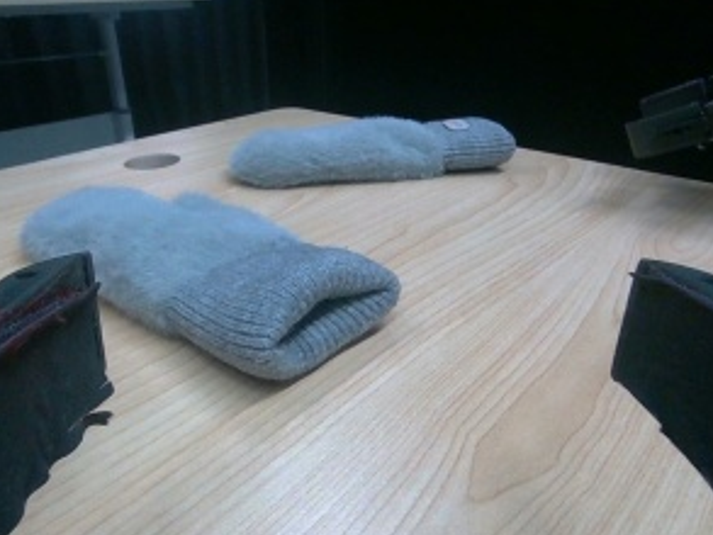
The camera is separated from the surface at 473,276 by 11.1 in.
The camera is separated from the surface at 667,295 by 3.2 in.
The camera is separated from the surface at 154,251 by 9.3 in.
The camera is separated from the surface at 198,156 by 18.7 in.
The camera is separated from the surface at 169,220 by 10.4 in.
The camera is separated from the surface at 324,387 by 7.9 in.
